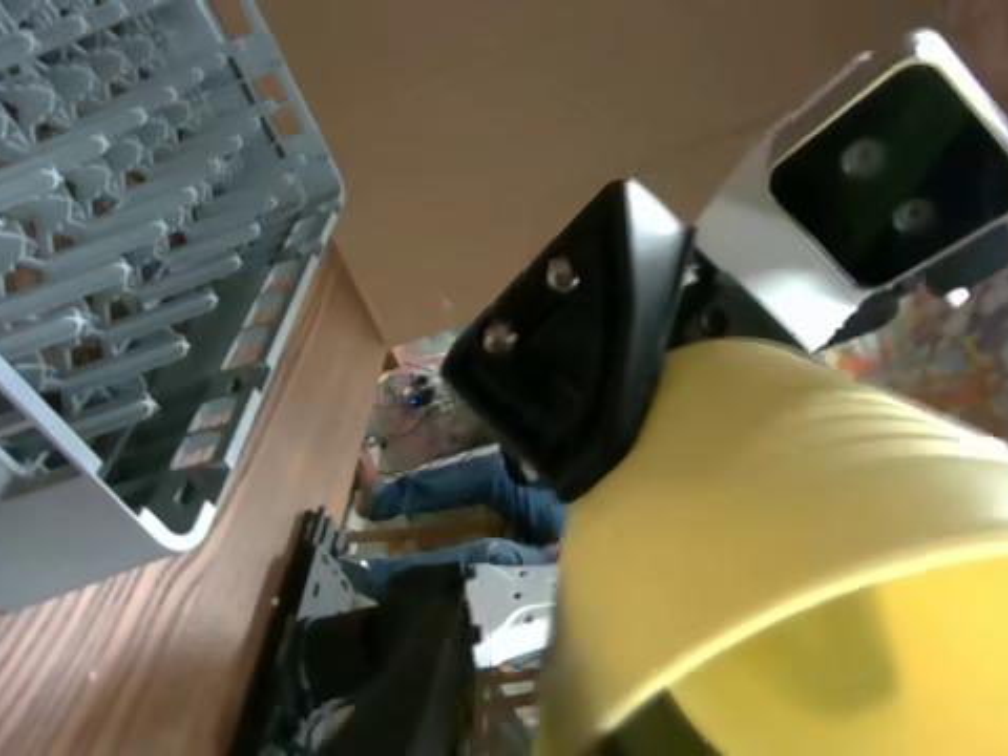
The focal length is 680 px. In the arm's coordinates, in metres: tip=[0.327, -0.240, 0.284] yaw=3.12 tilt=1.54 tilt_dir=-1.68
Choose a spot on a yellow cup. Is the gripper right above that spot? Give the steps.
Yellow cup: pixel (992, 620)
Going straight down, the gripper lands: left of the picture
Offset right in the picture: about 0.037 m
Offset up in the picture: about 0.009 m
Picture right, in the arm's axes = (cos(yaw), sin(yaw)) = (cos(3.12), sin(3.12)) = (-1.000, 0.022)
Picture up, in the arm's axes = (-sin(yaw), cos(yaw)) = (-0.022, -1.000)
Move = offset right * picture right + offset up * picture up = 0.037 * (-1.000, 0.022) + 0.009 * (-0.022, -1.000) = (-0.037, -0.008) m
Target = tip + move = (0.327, -0.240) + (-0.037, -0.008) = (0.290, -0.248) m
Length of the move = sqrt((-0.037)^2 + (-0.008)^2) = 0.038 m
Lined up (within 0.02 m)? 0.038 >= 0.02, so no
